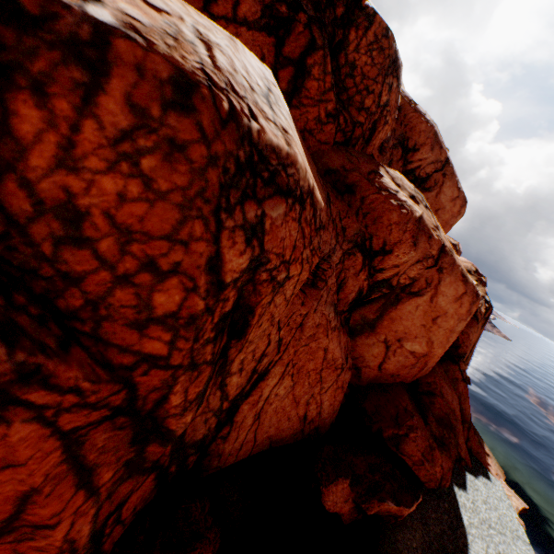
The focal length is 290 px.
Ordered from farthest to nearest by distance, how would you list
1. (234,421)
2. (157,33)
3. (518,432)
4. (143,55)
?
1. (518,432)
2. (234,421)
3. (157,33)
4. (143,55)

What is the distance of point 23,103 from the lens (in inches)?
151

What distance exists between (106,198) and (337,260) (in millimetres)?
10480

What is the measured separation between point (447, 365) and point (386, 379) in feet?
34.3

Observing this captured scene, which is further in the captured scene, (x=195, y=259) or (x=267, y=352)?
(x=267, y=352)

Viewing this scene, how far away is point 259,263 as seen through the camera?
6323mm

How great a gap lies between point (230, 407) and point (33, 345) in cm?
742

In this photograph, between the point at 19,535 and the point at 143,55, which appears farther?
the point at 19,535

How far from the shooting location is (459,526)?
16462mm

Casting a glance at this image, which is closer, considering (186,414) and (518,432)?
(186,414)

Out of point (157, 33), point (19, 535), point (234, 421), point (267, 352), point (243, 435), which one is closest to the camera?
point (157, 33)

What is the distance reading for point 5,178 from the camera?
13.2ft

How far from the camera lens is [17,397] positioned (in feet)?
13.1

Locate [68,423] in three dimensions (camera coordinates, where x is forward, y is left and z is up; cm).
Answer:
(478, 337, -239)

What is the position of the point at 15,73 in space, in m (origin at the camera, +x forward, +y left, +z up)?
(3.71, 3.20, 2.49)

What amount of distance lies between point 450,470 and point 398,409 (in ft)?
16.9

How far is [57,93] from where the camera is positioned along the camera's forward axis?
3.91m

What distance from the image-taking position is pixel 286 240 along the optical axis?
23.3 ft

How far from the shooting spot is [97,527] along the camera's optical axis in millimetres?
6251

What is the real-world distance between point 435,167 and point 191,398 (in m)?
30.7

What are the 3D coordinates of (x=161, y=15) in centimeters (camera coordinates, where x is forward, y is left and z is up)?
(518, 197, 448)

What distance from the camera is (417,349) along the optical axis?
67.1 feet

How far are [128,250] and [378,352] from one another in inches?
727
